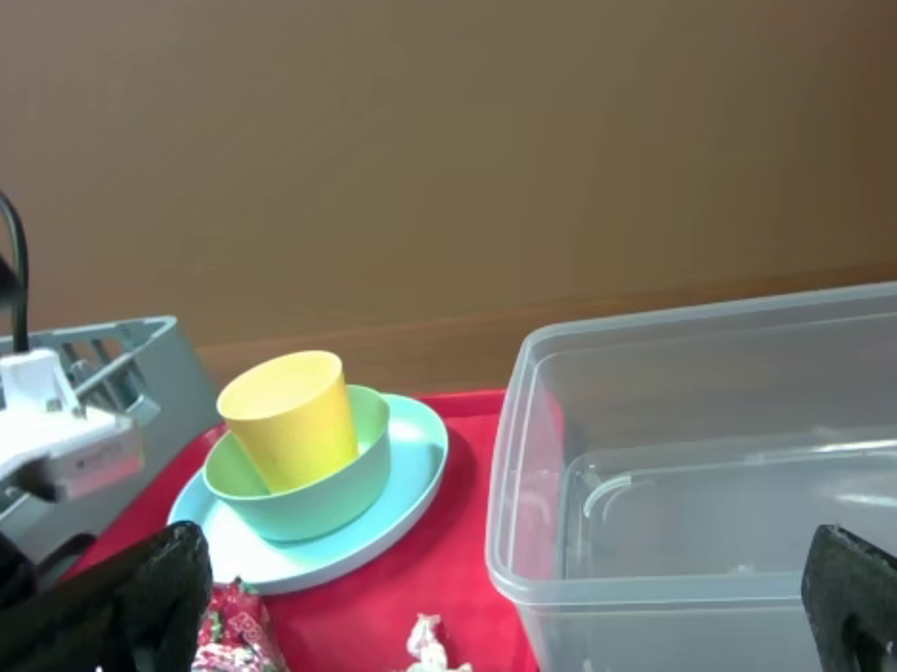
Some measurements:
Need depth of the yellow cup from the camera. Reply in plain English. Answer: The distance between the lens and the yellow cup is 33.8 centimetres.
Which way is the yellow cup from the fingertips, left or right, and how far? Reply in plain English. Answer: The lateral offset of the yellow cup from the gripper fingertips is 12.2 centimetres left.
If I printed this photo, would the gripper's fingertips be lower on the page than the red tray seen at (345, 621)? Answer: No.
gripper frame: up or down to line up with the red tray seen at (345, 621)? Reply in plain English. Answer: In the gripper frame, the vertical direction toward the red tray seen at (345, 621) is down.
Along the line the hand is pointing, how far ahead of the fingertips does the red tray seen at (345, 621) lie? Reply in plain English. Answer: The along-axis distance from the fingertips to the red tray works out to 15.3 centimetres.
